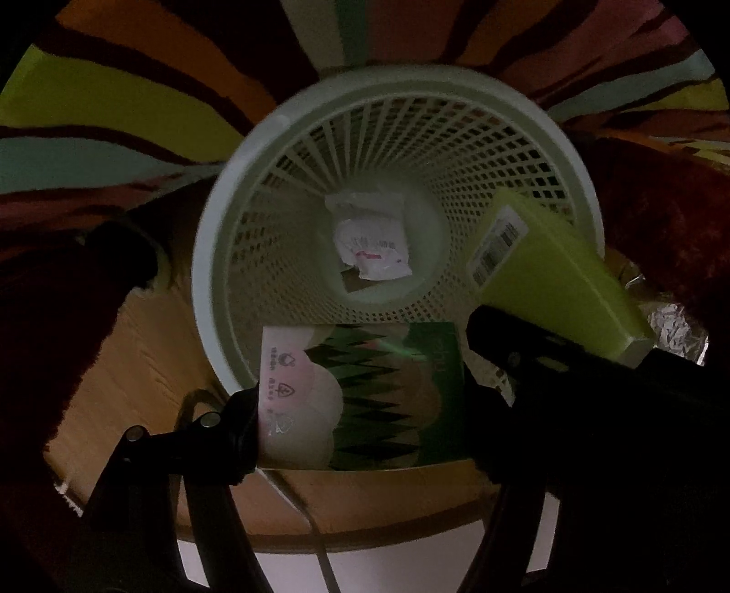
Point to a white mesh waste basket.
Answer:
[219,256]

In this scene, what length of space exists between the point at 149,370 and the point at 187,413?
151 millimetres

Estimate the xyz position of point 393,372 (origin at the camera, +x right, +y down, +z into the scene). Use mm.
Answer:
(9, 23, 84)

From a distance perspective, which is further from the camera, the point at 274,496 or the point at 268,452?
the point at 274,496

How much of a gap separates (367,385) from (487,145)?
168 millimetres

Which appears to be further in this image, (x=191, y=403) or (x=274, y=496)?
(x=274, y=496)

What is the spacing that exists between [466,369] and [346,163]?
176 millimetres

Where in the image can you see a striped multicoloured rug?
[114, 105]

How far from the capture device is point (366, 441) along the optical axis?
74 mm

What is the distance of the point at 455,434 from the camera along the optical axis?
75mm

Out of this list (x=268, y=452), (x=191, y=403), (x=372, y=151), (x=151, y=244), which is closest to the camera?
(x=268, y=452)

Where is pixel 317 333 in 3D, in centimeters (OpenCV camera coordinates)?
(-1.5, 1.2, 9.0)

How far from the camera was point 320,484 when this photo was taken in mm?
518

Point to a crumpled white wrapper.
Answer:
[374, 242]

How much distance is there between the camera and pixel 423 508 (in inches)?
24.31

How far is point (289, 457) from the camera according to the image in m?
0.072

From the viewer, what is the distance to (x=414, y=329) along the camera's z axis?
9.2 cm

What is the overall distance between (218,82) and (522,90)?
0.501 ft

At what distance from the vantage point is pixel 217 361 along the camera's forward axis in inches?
4.96

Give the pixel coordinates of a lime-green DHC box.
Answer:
(557, 278)

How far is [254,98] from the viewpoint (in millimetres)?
89
